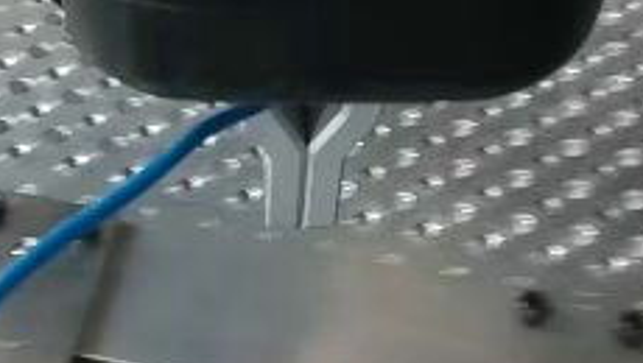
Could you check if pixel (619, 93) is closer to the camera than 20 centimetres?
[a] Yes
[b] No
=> b
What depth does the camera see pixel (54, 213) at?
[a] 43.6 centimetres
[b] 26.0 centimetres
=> b
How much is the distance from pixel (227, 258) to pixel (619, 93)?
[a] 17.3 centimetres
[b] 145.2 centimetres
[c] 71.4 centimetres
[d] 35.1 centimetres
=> a
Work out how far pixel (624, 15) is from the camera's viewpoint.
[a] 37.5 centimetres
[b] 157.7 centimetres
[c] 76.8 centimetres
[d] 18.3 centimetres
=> a
